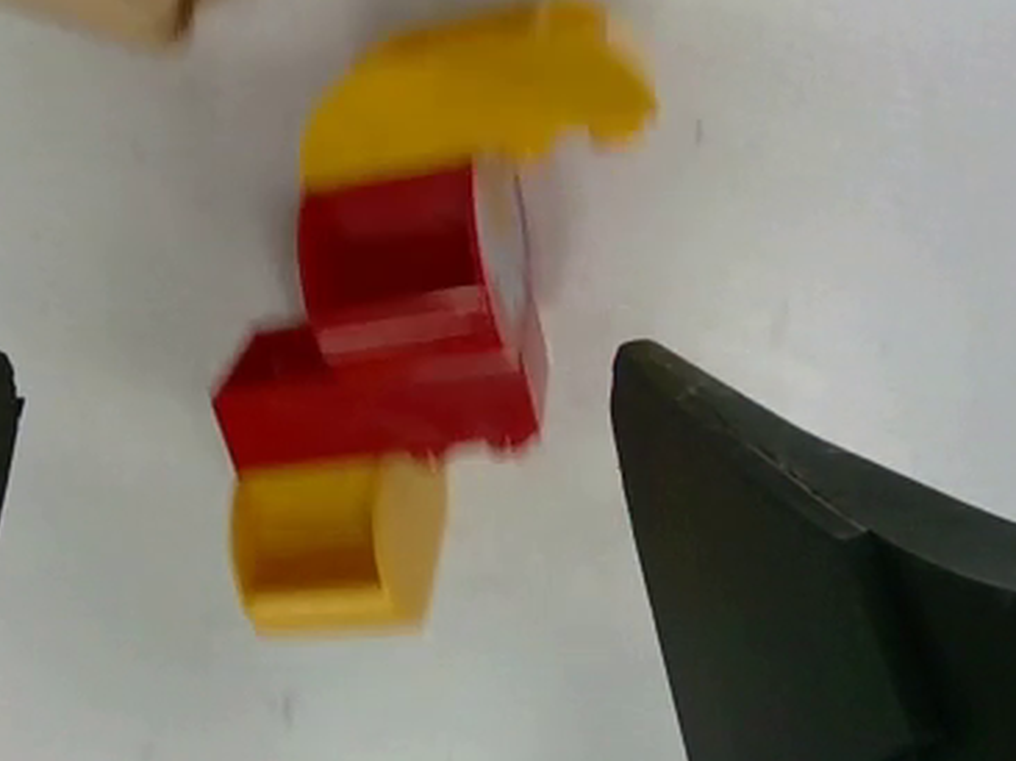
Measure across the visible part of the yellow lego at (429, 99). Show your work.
Actual size ≈ 5.6 cm
Edge pixels: (309, 123), (636, 60)
Size in the image = √((636 - 309)² + (123 - 60)²) = 333 px
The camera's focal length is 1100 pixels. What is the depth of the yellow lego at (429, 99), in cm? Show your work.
Distance = focal length · actual size / size in the image = 1100 · 5.6 / 333 = 18.5 cm
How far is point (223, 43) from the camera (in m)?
0.241
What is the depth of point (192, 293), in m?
0.267
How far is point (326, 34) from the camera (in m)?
0.235
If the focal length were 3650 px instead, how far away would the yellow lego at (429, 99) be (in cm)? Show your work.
Distance = focal length · actual size / size in the image = 3650 · 5.6 / 333 = 61.4 cm
